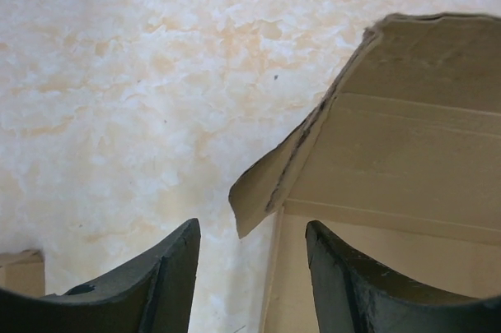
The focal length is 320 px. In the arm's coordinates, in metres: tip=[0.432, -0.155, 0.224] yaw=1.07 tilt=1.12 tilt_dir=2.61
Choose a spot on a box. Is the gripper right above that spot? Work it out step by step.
Box: pixel (437, 171)
Going straight down, the gripper lands at: (249, 252)
Gap right in the picture ≈ 0.112 m
Gap up in the picture ≈ 0.040 m
Picture right, in the arm's axes = (cos(yaw), sin(yaw)) = (cos(1.07), sin(1.07)) = (0.480, 0.877)
Picture up, in the arm's axes = (-sin(yaw), cos(yaw)) = (-0.877, 0.480)
Move = gap right × picture right + gap up × picture up = 0.112 × (0.480, 0.877) + 0.040 × (-0.877, 0.480) = (0.019, 0.117) m
New position = tip + move = (0.432, -0.155) + (0.019, 0.117) = (0.451, -0.038) m
Distance to move = √(0.019² + 0.117²) = 0.119 m
Lined up (within 0.02 m)? 0.119 ≥ 0.02, so no
